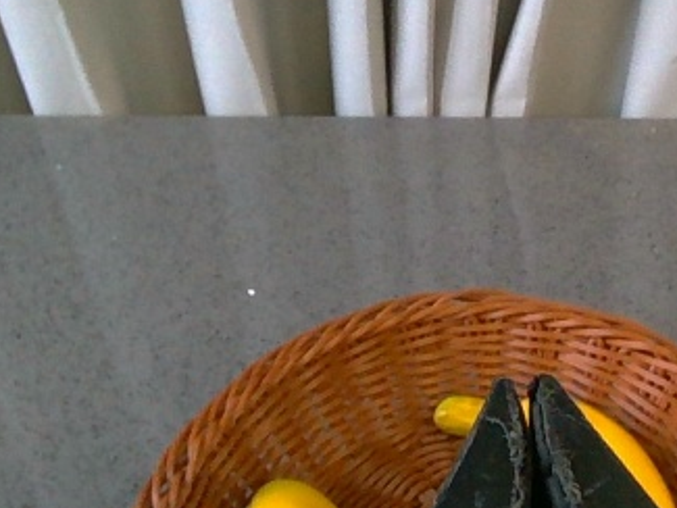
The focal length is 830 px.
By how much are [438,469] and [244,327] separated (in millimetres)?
144

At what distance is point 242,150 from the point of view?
0.584m

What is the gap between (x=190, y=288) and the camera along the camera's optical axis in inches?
18.66

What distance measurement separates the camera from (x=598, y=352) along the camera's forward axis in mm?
325

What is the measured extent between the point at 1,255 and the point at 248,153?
0.545ft

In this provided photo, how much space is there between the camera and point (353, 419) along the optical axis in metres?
0.346

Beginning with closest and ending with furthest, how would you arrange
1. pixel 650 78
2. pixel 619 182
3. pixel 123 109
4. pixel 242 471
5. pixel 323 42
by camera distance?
pixel 242 471
pixel 619 182
pixel 650 78
pixel 323 42
pixel 123 109

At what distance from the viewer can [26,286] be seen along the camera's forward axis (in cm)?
48.9

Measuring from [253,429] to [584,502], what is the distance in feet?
0.837

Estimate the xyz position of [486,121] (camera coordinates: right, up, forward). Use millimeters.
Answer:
(107, 96, 590)

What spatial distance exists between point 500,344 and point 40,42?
42.4 cm

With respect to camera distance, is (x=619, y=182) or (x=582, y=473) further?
(x=619, y=182)

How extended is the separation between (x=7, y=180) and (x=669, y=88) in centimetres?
45.2

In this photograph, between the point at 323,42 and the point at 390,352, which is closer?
the point at 390,352

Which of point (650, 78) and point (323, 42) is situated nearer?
point (650, 78)

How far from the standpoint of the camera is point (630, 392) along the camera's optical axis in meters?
0.319

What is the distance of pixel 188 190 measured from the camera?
0.552m

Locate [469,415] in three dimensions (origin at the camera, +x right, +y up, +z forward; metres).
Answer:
(0.053, -0.065, 0.334)

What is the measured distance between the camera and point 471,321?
344 millimetres

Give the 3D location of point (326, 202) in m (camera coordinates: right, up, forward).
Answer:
(-0.007, 0.032, 0.528)

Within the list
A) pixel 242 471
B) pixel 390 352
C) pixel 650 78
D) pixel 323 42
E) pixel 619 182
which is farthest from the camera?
pixel 323 42

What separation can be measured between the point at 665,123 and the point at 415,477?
35.6 cm

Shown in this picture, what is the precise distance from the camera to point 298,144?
0.585 metres
